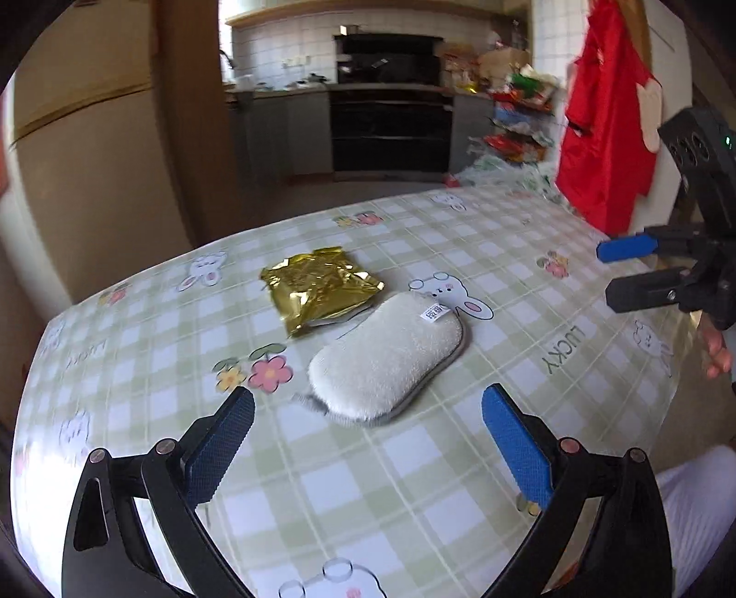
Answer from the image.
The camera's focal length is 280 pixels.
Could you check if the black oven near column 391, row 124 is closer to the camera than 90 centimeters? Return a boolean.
False
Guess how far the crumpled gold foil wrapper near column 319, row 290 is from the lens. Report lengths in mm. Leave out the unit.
291
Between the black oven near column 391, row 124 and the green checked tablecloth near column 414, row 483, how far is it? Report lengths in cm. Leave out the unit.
214.2
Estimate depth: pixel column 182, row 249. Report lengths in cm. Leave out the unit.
74.3
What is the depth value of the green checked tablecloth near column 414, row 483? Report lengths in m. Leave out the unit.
0.169
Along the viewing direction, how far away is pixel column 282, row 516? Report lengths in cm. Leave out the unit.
14.9
